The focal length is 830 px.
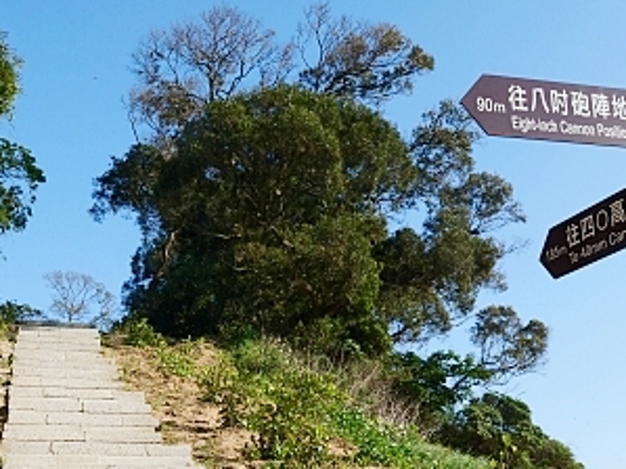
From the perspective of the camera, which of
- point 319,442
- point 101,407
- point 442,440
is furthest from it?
point 442,440

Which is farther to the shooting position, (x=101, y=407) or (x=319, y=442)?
(x=101, y=407)

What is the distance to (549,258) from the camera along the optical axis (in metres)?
3.68

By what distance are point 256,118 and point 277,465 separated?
9.15m

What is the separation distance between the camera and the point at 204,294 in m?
14.4

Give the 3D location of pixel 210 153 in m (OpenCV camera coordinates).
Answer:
(-1.78, -1.37, 14.81)

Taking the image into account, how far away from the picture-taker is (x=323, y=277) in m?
13.6

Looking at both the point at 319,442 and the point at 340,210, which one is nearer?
the point at 319,442

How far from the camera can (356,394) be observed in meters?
11.0

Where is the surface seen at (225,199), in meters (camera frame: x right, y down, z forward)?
(-1.53, -0.58, 14.77)

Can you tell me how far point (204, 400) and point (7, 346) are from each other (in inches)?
150

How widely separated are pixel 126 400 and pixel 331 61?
1303 cm

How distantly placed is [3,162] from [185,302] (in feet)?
12.7

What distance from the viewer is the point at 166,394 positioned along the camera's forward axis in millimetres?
9285

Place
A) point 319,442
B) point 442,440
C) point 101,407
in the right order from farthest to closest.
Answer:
point 442,440 > point 101,407 > point 319,442

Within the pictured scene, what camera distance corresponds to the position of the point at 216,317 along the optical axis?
14.3m

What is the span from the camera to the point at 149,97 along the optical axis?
840 inches

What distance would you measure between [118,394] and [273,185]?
21.3 feet

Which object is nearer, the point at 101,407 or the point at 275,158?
the point at 101,407

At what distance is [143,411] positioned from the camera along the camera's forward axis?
8.19 m

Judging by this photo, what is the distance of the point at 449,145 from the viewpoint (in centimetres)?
1785

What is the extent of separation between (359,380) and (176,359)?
2652mm

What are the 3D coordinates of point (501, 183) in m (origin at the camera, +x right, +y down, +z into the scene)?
(4.02, -1.07, 17.91)
